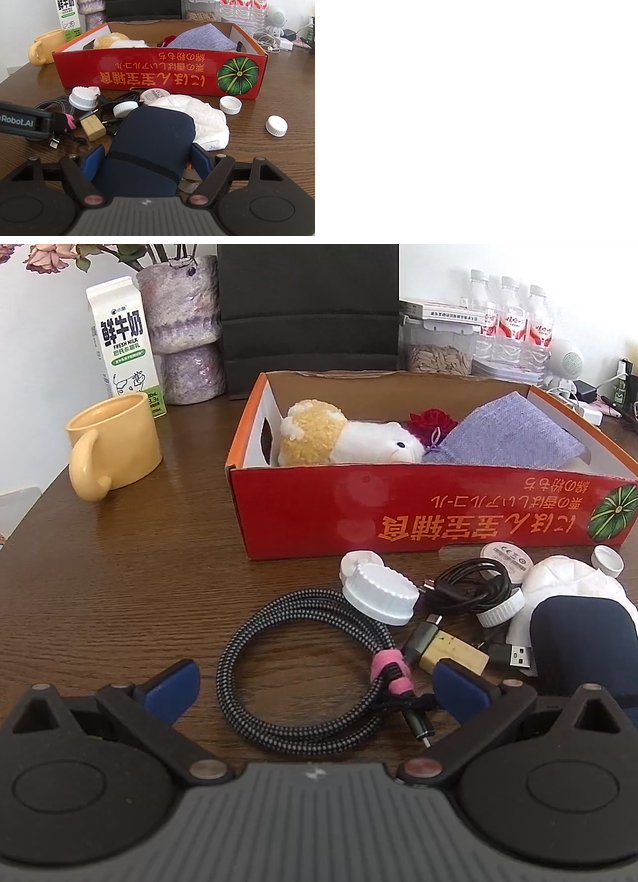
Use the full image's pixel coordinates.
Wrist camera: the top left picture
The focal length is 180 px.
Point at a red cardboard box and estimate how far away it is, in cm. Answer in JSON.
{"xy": [161, 75], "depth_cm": 24.3}
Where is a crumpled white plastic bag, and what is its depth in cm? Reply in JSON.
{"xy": [207, 121], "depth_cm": 18.7}
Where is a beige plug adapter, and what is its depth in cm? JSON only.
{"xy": [94, 127], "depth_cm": 19.3}
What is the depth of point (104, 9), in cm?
57.7
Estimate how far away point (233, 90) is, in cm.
23.0
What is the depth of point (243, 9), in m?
0.490
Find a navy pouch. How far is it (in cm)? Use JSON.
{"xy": [154, 143], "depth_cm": 12.6}
